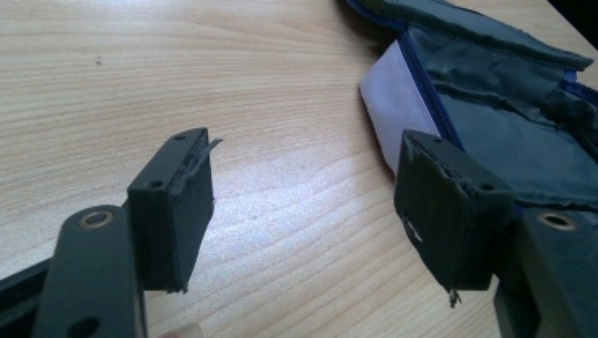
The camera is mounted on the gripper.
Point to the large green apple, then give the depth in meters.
No large green apple in view
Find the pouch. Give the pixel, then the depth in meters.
[489, 119], 0.267 m
